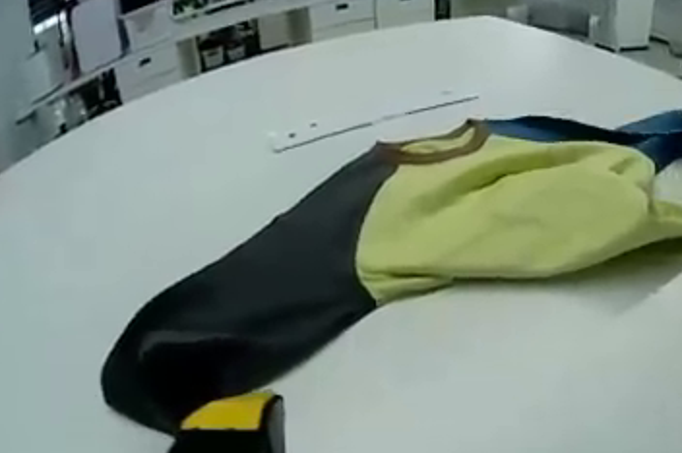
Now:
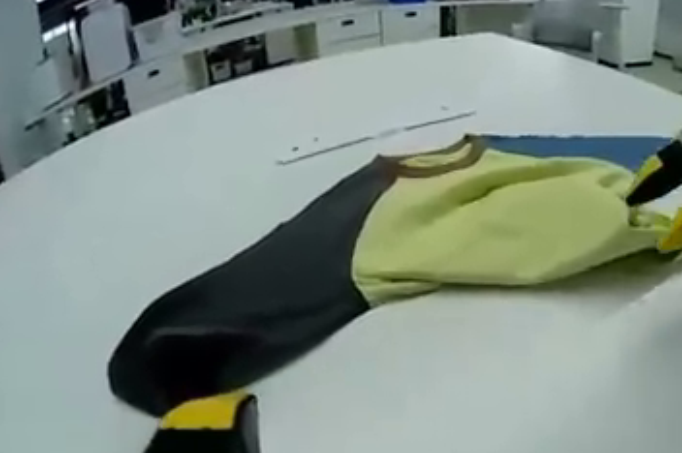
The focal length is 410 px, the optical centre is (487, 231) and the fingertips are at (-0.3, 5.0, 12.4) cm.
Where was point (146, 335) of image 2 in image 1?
[140, 340]
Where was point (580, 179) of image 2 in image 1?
[592, 164]
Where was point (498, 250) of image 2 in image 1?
[511, 241]
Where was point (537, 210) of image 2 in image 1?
[550, 197]
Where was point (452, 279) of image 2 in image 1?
[463, 274]
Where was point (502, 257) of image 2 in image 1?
[515, 249]
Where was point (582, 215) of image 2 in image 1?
[598, 203]
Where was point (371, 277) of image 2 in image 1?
[376, 273]
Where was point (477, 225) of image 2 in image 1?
[487, 215]
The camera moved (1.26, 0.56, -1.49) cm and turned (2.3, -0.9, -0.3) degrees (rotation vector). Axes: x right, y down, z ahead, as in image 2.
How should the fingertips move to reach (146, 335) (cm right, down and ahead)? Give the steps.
Match in image 1: (140, 340)
Lens distortion: noticeable, but triangulation still works here
Corrected for the turn = (140, 340) rotated by (-2.3, 0.9, 0.3) degrees = (146, 354)
Shift in y = 354 - 335 = 19 px
Pixels from centre = 354 - 231 = 123 px
Depth = (focal length * move down - pixels from centre * move ahead) / shift = (410 * 0.56 - 123 * (-1.49)) / 19 = (229.6 - (-183.27)) / 19 = 412.87 / 19 = 21.7 cm
Right of the camera: about -25.4 cm
Down from the camera: about 7.7 cm
Offset = (right, down, depth) - fingertips = (-25.4, 7.7, 21.7) - (-0.3, 5.0, 12.4) = (-25.1, 2.7, 9.3) cm
Would the fingertips close on that exact spot? no
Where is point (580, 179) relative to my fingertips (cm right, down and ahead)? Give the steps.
Match in image 1: (592, 164)
Lens distortion: small
Corrected for the turn = (592, 164) rotated by (-2.3, 0.9, 0.3) degrees = (599, 181)
Shift in x = 599 - 580 = 19 px
Pixels from centre = 599 - 487 = 112 px
Depth = (focal length * move right - pixels from centre * move ahead) / shift = (410 * 1.26 - 112 * (-1.49)) / 19 = (516.6 - (-166.88)) / 19 = 683.48 / 19 = 36.0 cm
Right of the camera: about 8.3 cm
Down from the camera: about -4.7 cm
Offset = (right, down, depth) - fingertips = (8.3, -4.7, 36.0) - (-0.3, 5.0, 12.4) = (8.6, -9.7, 23.6) cm
Would the fingertips close on that exact spot? no
